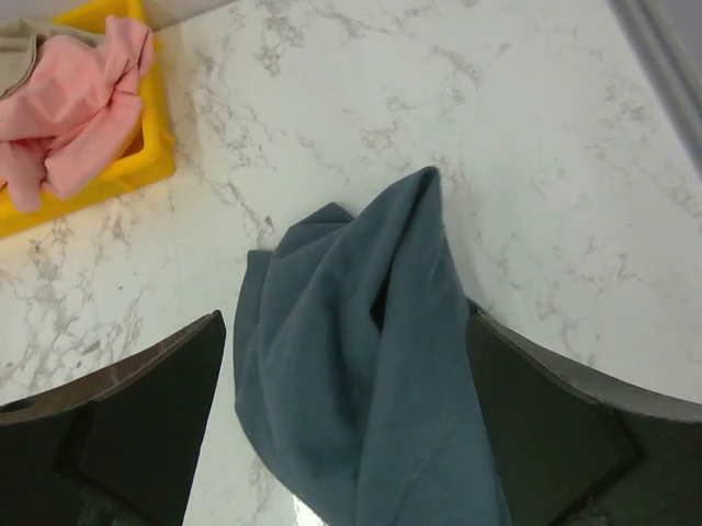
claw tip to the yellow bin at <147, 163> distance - 38.5 cm
